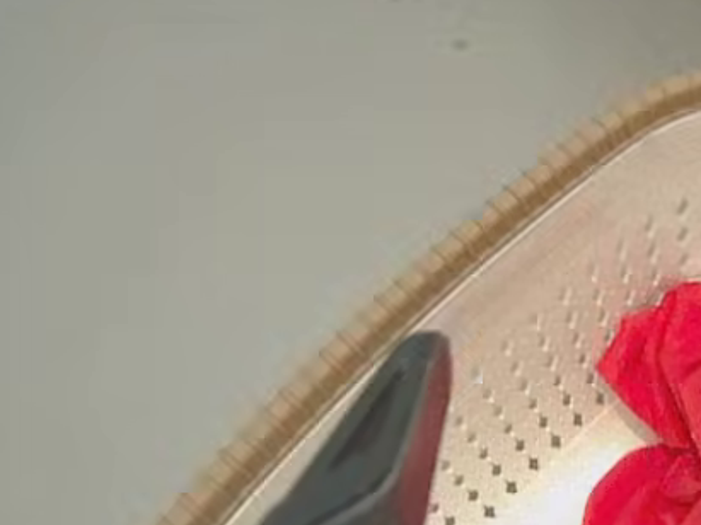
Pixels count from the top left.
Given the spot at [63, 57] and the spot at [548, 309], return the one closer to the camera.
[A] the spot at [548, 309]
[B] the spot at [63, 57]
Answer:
[A] the spot at [548, 309]
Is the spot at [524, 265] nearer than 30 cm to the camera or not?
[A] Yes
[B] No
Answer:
[A] Yes
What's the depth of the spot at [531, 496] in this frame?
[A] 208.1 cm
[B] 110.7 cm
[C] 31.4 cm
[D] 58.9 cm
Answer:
[C] 31.4 cm
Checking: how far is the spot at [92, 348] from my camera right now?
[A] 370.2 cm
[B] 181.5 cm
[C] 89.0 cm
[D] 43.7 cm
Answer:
[D] 43.7 cm
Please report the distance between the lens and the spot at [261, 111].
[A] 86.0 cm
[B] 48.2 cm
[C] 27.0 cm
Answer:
[B] 48.2 cm
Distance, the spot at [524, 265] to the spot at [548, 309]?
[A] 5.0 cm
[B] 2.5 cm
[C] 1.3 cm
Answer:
[B] 2.5 cm
